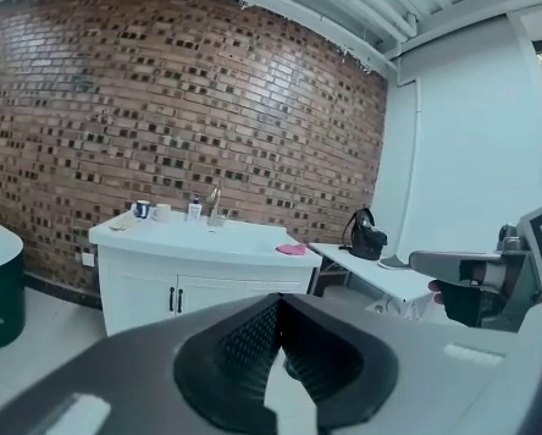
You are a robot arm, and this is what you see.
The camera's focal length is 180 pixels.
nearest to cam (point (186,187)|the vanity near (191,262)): vanity near (191,262)
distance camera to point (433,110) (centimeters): 106
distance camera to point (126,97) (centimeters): 82
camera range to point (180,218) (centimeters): 107
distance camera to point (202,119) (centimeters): 102
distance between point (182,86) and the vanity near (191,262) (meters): 1.03
